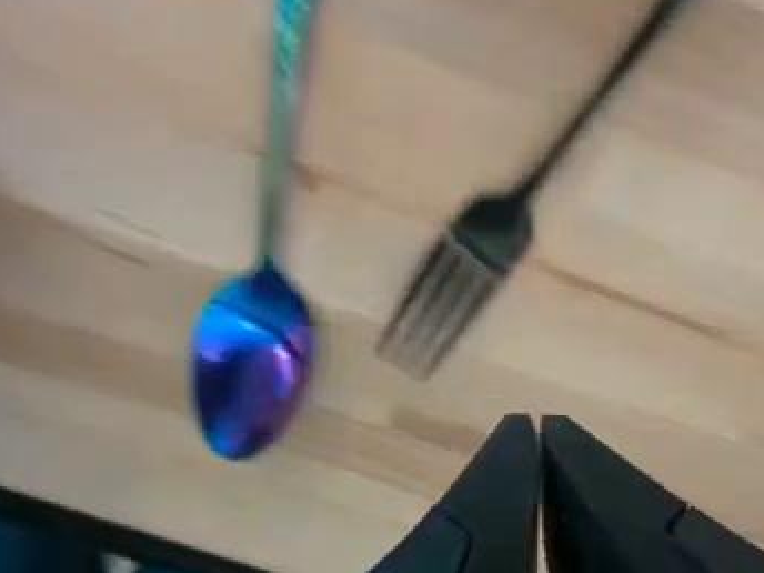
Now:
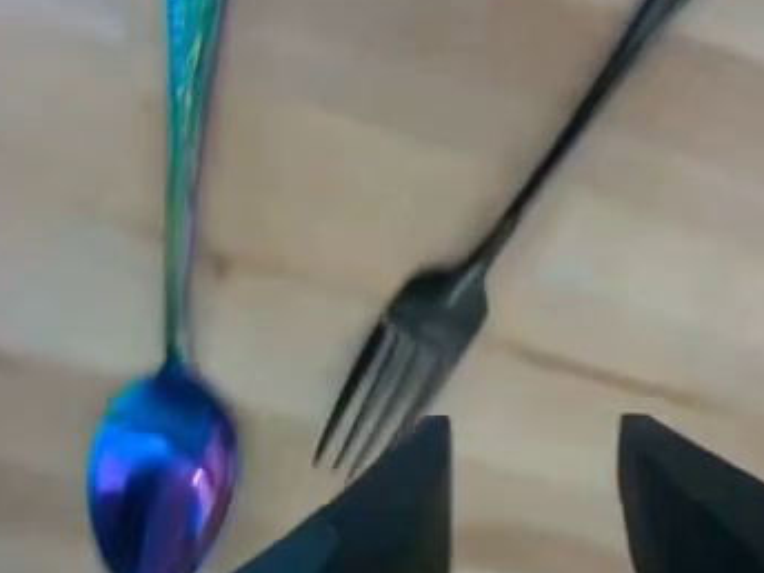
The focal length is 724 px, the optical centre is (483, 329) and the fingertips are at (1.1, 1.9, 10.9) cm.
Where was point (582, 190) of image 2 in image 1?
[623, 130]
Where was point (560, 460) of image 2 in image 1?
[592, 377]
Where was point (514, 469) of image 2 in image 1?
[550, 381]
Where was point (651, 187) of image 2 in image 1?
[686, 130]
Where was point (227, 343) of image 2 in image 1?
[310, 246]
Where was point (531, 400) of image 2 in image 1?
[569, 320]
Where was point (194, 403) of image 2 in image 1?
[281, 298]
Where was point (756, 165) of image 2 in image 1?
out of view
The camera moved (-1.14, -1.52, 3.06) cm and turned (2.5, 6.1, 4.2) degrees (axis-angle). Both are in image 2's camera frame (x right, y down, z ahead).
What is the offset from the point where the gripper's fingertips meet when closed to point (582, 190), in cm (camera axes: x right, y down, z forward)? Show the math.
Same point in image 1: (623, 130)
Lens distortion: small
With the camera's turn undone = (623, 130) rotated by (-2.5, -6.1, -4.2) degrees = (530, 159)
Disparity in x = 530 - 582 = -52 px
Pixels from centre = 530 - 483 = 47 px
Depth = (focal length × move right - pixels from centre × move ahead) / disparity = (724 × (-1.14) - 47 × 3.06) / (-52) = (-825.36 - 143.82) / (-52) = -969.18 / (-52) = 18.6 cm
Right of the camera = (x - centre x) × depth / focal length = (582 - 483) × 18.6 / 724 = 2.5 cm
Down from the camera = (y - centre y) × depth / focal length = (190 - 329) × 18.6 / 724 = -3.6 cm
Offset = (right, down, depth) - fingertips = (2.5, -3.6, 18.6) - (1.1, 1.9, 10.9) = (1.4, -5.5, 7.7) cm
Would the fingertips close on that exact spot? no
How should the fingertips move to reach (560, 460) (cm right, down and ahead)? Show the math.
Same point in image 1: (592, 377)
Lens distortion: small
With the camera's turn undone = (592, 377) rotated by (-2.5, -6.1, -4.2) degrees = (519, 403)
Disparity in y = 403 - 460 = -57 px
Pixels from centre = 403 - 329 = 74 px
Depth = (focal length × move down - pixels from centre × move ahead) / disparity = (724 × (-1.52) - 74 × 3.06) / (-57) = (-1100.48 - 226.44) / (-57) = -1326.92 / (-57) = 23.3 cm
Right of the camera = (x - centre x) × depth / focal length = (560 - 483) × 23.3 / 724 = 2.5 cm
Down from the camera = (y - centre y) × depth / focal length = (460 - 329) × 23.3 / 724 = 4.2 cm
Offset = (right, down, depth) - fingertips = (2.5, 4.2, 23.3) - (1.1, 1.9, 10.9) = (1.4, 2.3, 12.4) cm
Would the fingertips close on that exact spot? no
